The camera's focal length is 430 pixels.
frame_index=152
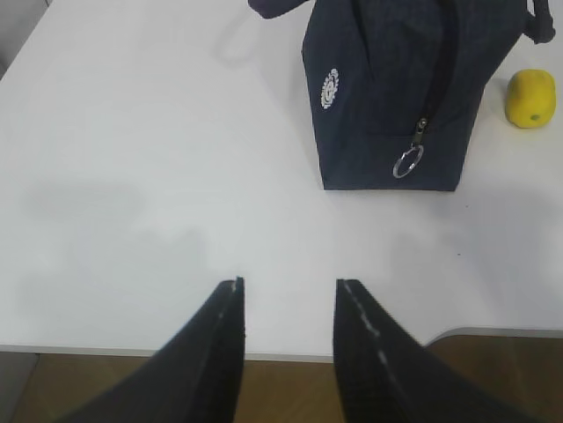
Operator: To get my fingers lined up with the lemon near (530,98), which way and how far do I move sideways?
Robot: 24.9 cm right
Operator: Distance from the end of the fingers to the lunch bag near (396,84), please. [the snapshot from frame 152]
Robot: 25.8 cm
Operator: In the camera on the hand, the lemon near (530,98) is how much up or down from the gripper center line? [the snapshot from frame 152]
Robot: 0.9 cm up
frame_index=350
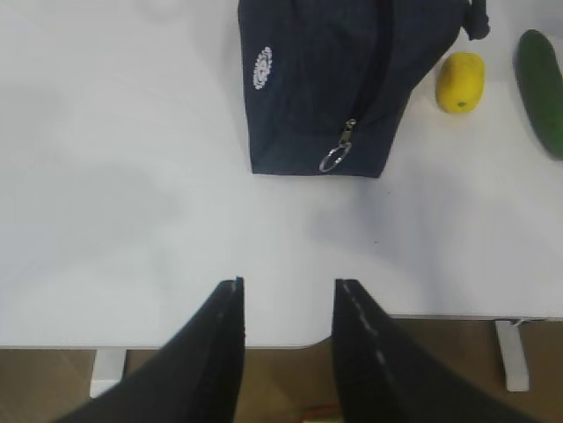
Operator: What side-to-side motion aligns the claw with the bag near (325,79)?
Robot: 2.8 cm right
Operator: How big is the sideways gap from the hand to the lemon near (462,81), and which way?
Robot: 18.3 cm right
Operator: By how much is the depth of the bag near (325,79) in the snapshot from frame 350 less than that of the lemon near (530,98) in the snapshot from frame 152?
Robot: 13.2 cm
